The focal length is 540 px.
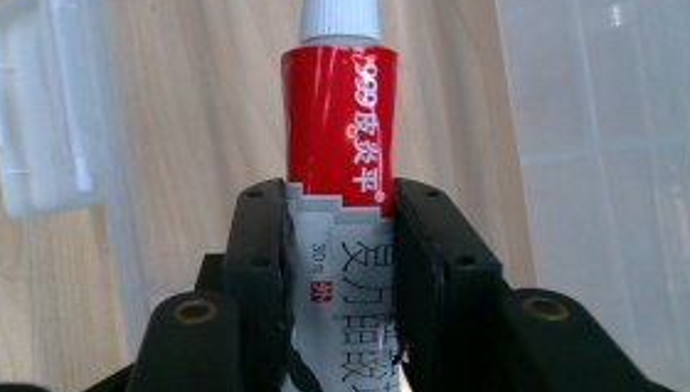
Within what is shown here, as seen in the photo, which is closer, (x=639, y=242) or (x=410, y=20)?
(x=410, y=20)

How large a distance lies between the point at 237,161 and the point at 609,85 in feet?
0.68

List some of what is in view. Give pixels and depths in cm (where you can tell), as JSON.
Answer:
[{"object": "tube", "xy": [341, 124], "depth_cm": 8.7}, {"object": "latch", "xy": [38, 92]}, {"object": "clear wall", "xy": [639, 75]}]

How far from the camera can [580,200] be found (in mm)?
297

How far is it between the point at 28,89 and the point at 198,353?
0.480 ft

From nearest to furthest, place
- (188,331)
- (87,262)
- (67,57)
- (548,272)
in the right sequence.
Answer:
1. (188,331)
2. (67,57)
3. (87,262)
4. (548,272)

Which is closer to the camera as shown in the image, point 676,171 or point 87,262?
point 87,262

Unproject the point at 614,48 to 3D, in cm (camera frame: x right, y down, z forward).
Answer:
(14.6, -8.1, 30.3)

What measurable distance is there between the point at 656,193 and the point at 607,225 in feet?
0.12

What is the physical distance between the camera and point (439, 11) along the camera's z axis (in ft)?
0.89

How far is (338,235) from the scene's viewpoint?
0.09 m

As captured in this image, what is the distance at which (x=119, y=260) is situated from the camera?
0.739ft

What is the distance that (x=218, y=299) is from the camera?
0.227 feet

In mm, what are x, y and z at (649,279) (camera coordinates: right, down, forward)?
(166, 46, 310)

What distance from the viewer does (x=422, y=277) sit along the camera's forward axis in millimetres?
78

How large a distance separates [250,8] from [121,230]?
0.382ft

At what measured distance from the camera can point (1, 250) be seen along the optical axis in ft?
0.69

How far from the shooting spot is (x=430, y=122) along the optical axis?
0.888ft
